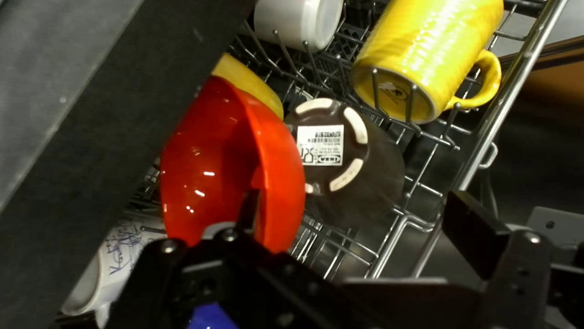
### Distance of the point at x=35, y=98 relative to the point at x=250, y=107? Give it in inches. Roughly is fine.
4 inches.

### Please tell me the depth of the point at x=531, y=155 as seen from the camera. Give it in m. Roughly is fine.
0.40 metres.

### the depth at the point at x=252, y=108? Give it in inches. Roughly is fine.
7 inches.

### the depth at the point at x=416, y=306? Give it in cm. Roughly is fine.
8 centimetres.

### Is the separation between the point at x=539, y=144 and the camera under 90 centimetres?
Yes.

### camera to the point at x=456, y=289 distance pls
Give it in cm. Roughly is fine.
9 centimetres.

